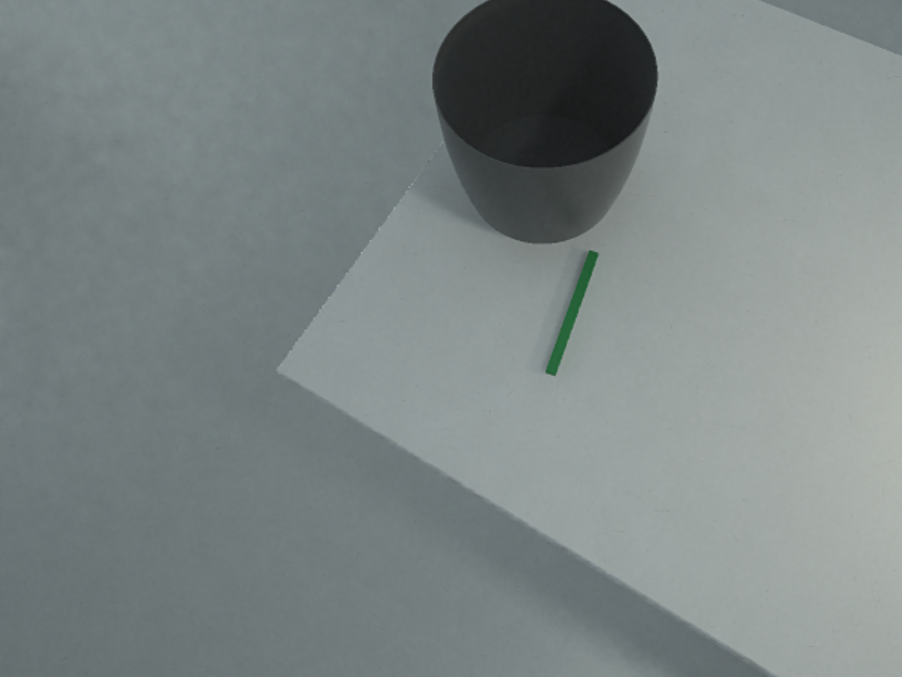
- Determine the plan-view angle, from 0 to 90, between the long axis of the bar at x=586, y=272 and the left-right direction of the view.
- about 69°
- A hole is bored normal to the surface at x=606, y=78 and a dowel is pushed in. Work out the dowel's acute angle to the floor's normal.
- about 83°
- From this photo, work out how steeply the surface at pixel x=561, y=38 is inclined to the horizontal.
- about 86°
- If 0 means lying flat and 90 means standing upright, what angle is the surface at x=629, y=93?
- about 85°
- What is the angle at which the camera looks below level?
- about 68°
